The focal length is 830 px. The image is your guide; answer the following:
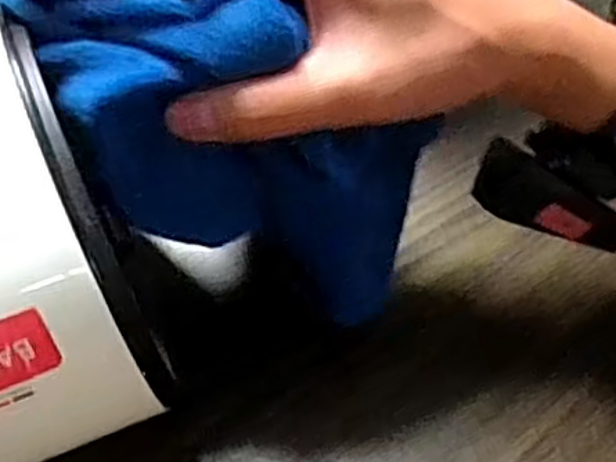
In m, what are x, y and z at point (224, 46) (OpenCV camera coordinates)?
(-0.025, -0.057, 0.258)

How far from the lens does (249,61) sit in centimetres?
26.3

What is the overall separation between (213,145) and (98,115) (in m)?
0.038

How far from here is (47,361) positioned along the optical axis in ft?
0.815

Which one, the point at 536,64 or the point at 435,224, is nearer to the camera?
the point at 536,64

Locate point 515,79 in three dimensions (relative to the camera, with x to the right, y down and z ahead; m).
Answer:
(0.075, -0.055, 0.290)

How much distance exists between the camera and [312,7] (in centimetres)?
27.4

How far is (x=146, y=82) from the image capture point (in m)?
0.261

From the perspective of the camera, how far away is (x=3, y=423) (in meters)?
0.285

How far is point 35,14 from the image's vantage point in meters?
0.274

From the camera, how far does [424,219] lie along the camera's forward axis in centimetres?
41.9

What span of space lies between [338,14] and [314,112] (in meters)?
0.034

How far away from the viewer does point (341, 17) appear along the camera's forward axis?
10.76 inches

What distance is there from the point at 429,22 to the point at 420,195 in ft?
0.538

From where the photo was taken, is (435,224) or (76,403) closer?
(76,403)

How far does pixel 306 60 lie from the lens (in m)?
0.273

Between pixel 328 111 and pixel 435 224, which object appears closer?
pixel 328 111

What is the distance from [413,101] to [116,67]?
9.6cm

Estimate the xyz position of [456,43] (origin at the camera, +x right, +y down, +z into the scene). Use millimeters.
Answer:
(50, -64, 276)

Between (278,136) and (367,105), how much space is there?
0.031 meters

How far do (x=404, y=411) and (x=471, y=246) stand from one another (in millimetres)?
90
